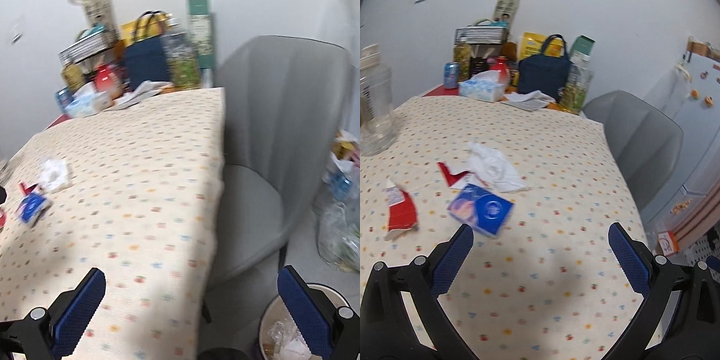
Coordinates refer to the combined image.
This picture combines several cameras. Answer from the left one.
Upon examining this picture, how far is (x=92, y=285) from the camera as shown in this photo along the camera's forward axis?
3.60 inches

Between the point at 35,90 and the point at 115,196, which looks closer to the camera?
the point at 115,196

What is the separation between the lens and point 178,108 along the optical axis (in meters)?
0.505

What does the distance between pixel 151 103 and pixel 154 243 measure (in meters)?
0.446

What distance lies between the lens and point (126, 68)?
67.4cm

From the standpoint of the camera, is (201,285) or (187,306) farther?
(201,285)

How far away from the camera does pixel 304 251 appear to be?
2.872ft

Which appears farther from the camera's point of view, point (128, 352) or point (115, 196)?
point (115, 196)

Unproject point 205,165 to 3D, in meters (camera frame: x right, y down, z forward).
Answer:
(0.036, -0.021, 0.311)

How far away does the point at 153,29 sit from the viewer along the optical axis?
2.266ft

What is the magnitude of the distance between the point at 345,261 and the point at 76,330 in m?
1.036

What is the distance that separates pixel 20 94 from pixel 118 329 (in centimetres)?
158.8

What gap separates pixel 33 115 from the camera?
1205 millimetres

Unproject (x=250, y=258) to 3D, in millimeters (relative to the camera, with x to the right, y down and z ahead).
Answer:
(172, 191, 490)

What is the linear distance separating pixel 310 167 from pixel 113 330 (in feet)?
1.505

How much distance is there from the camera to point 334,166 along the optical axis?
79.9 centimetres

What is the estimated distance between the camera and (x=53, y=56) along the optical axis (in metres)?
0.947

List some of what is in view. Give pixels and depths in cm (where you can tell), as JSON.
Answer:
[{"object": "grey chair", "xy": [276, 147], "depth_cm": 61.3}, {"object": "small bin", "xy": [265, 321]}, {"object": "tissue", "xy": [55, 173], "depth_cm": 35.9}, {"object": "blue wrapper", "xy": [30, 209], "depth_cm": 29.2}, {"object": "clear trash bag", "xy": [351, 239]}]
